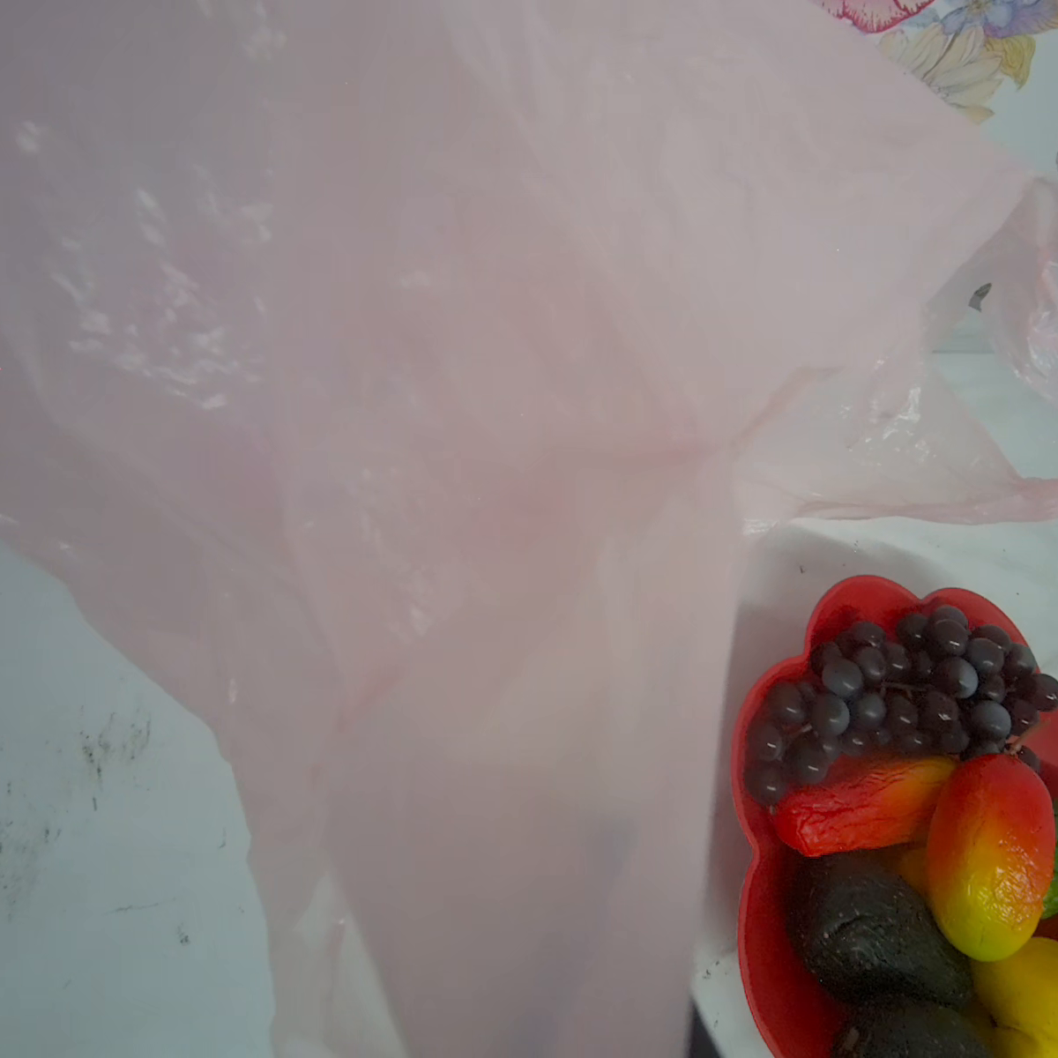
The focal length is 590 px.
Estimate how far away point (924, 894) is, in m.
0.267
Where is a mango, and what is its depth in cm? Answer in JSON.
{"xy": [992, 824], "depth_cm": 24.8}
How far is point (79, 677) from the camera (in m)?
0.236
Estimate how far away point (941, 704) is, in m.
0.282
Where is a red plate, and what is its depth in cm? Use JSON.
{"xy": [798, 1016], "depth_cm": 23.9}
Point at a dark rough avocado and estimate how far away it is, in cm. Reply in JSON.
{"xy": [874, 949], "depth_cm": 24.4}
